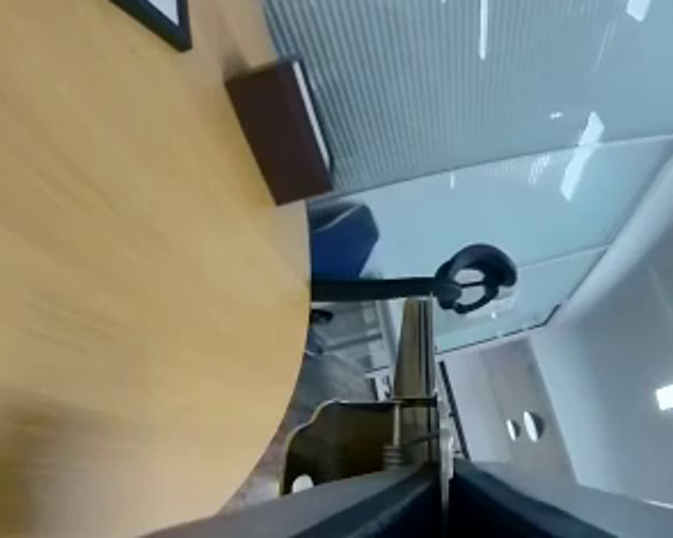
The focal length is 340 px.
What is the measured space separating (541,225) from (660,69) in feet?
3.300

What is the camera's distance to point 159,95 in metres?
0.329

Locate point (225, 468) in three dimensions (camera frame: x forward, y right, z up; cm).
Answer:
(28.9, -10.7, -17.5)

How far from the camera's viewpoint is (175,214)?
1.089ft

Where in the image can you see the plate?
(415, 390)

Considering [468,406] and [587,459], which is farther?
[468,406]

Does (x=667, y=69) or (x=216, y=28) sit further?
(x=667, y=69)

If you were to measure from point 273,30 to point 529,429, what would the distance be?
4713 mm

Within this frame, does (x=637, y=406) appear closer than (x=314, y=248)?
No

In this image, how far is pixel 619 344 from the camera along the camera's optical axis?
2690 mm

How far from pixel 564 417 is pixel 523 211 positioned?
10.532 feet

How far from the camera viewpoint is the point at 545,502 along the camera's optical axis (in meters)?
0.059

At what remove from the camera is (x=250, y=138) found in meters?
0.511

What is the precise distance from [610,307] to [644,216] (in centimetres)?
161.8

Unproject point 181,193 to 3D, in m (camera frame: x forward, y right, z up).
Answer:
(0.349, -0.157, 0.076)

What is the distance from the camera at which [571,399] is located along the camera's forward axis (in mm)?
3329

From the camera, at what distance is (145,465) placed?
0.209 meters

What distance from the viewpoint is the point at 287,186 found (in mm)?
559
